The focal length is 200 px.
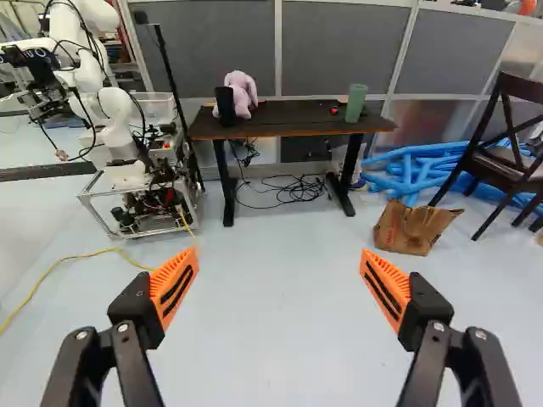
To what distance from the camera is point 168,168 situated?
43.91 inches

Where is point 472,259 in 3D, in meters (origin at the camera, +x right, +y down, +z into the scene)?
(1.179, 0.291, 1.214)

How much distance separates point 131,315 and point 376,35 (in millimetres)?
1817

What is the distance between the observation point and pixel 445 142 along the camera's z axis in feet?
6.253

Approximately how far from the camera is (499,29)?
1.302 metres

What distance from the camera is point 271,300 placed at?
1017 mm

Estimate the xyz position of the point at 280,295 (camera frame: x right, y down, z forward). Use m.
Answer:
(0.004, 0.428, 1.038)

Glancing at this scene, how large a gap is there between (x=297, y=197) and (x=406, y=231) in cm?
80.4

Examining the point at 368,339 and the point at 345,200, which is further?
the point at 345,200

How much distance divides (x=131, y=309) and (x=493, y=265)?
1765 mm

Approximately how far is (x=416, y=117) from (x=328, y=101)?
850 millimetres

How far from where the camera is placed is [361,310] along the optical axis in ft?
3.226

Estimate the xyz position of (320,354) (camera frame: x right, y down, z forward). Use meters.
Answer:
(0.171, 0.600, 0.845)

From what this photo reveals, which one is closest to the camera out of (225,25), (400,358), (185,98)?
(400,358)

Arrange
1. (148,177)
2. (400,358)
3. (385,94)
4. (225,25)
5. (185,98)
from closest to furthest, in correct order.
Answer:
(400,358) → (148,177) → (225,25) → (185,98) → (385,94)

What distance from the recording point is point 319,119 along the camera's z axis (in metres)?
1.151

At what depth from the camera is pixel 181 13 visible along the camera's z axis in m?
1.083

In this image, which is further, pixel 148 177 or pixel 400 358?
pixel 148 177

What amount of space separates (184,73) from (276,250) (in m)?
1.260

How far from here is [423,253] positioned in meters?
1.207

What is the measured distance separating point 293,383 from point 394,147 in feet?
6.405

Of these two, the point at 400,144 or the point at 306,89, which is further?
the point at 400,144

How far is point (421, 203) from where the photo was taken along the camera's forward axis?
159.5 cm
